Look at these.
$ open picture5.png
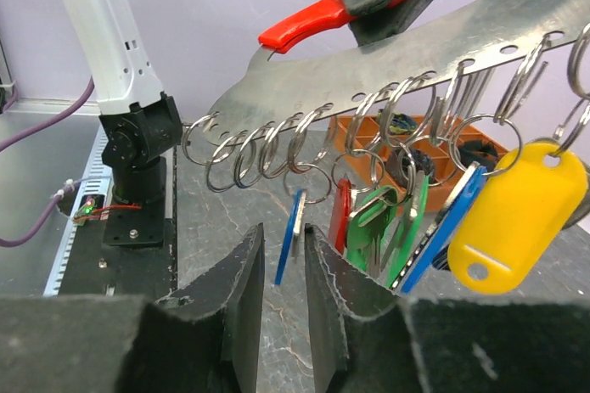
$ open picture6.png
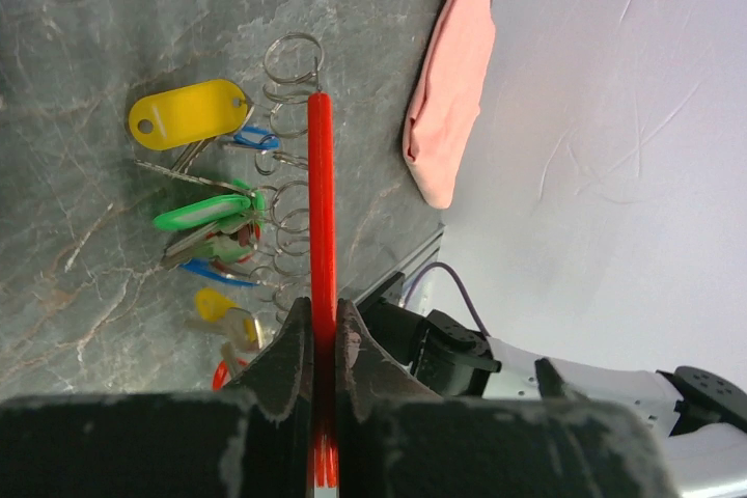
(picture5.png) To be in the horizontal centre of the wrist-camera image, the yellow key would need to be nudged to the left.
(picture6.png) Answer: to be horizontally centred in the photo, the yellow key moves right.
